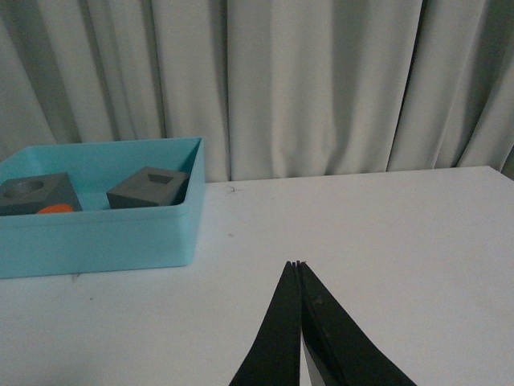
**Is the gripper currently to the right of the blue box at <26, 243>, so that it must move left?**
Yes.

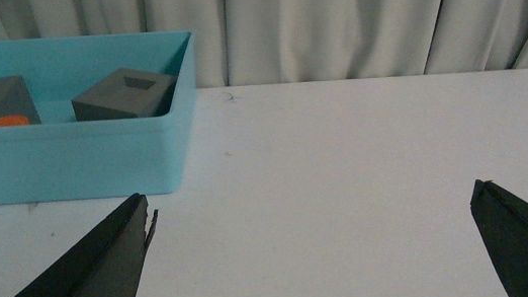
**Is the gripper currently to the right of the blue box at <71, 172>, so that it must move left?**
Yes.

